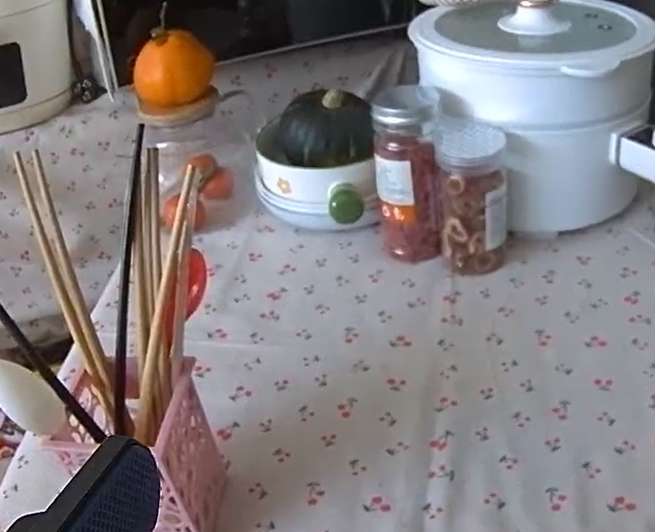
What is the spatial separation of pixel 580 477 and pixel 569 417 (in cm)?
5.4

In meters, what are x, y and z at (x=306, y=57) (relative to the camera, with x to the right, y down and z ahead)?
(-0.032, -0.264, 0.845)

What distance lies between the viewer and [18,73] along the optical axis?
73.9 centimetres

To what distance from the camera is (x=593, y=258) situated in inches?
22.94

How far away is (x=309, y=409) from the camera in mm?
486

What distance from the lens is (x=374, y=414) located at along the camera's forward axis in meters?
0.47

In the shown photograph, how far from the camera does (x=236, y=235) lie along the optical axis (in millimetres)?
685

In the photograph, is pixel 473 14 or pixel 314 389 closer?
pixel 314 389

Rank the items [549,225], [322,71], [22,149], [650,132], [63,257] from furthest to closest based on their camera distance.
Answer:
[322,71] > [22,149] > [549,225] > [650,132] > [63,257]

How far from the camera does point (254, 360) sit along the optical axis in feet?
1.75

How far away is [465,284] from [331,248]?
0.14 m

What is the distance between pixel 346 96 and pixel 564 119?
0.748 ft

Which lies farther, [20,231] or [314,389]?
[20,231]

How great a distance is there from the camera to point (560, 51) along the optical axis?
1.749 ft

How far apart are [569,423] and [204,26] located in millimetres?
577

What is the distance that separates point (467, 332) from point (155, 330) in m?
0.26

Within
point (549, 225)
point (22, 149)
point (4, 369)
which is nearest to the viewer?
point (4, 369)

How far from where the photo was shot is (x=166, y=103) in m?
0.64

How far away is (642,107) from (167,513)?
20.12 inches

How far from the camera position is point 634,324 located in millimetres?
503

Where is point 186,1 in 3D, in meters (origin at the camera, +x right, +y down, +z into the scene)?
(-0.168, -0.292, 0.717)

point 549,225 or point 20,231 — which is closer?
point 549,225

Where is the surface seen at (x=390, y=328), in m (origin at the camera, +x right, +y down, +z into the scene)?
(0.050, 0.050, 0.547)
